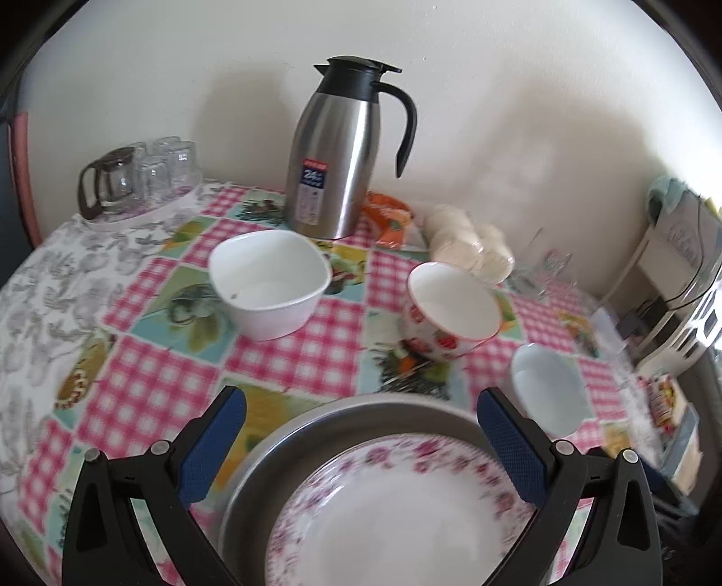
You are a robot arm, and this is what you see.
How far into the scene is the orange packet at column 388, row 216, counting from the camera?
411 mm
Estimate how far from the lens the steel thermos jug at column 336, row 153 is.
321 mm
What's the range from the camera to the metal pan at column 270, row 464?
137 mm
